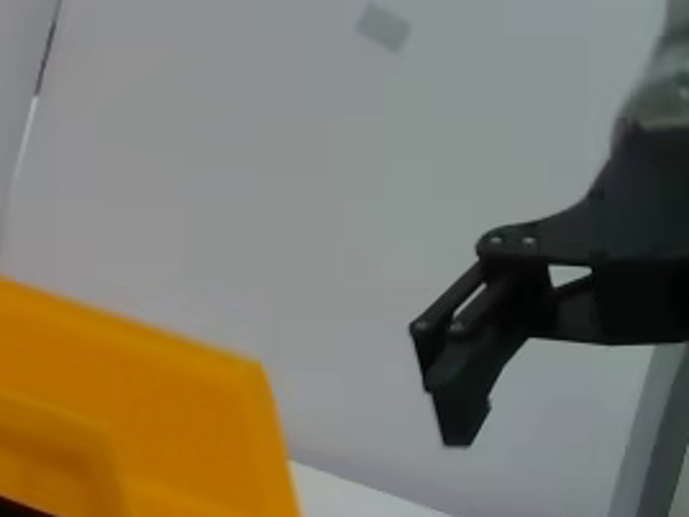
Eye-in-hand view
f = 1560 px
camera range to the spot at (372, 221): 0.924m
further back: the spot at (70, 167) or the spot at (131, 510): the spot at (70, 167)
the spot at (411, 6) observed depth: 0.907m
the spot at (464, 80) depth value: 0.905m
